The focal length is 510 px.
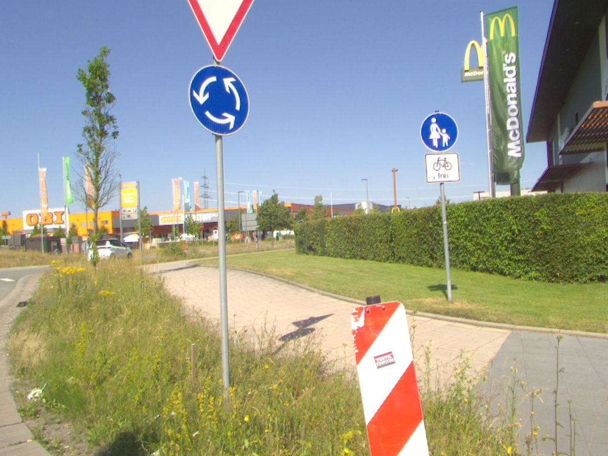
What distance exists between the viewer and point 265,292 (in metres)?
10.6

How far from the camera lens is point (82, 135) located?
46.5 feet

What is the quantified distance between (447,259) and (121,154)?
9.59 metres

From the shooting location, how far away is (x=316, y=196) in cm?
5684

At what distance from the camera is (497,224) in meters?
11.1

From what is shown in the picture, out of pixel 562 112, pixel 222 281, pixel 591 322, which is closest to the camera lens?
pixel 591 322

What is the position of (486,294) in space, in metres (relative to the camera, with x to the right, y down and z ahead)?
(3.21, 1.12, 8.89)

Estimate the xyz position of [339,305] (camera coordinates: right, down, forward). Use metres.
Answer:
(0.59, 1.26, 8.54)

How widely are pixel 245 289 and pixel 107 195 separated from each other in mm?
5833

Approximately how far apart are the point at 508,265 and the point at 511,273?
0.78 feet

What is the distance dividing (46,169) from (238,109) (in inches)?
1905

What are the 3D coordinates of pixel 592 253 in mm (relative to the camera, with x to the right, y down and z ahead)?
(5394, 462, 9461)

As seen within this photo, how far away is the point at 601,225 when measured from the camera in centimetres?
934

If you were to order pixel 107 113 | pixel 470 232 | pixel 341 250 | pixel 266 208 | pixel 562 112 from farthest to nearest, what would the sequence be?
pixel 266 208
pixel 562 112
pixel 341 250
pixel 107 113
pixel 470 232

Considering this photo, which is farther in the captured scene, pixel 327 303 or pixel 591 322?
pixel 327 303

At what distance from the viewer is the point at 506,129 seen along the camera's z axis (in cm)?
2192

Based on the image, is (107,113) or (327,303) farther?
(107,113)

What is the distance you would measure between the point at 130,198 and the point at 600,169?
43.0 m

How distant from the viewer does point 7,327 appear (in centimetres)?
778

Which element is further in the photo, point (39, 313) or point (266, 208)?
point (266, 208)

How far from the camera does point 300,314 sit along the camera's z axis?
8013 mm

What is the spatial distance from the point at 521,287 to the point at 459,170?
3.25 m

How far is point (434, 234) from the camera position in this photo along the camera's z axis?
1364 cm
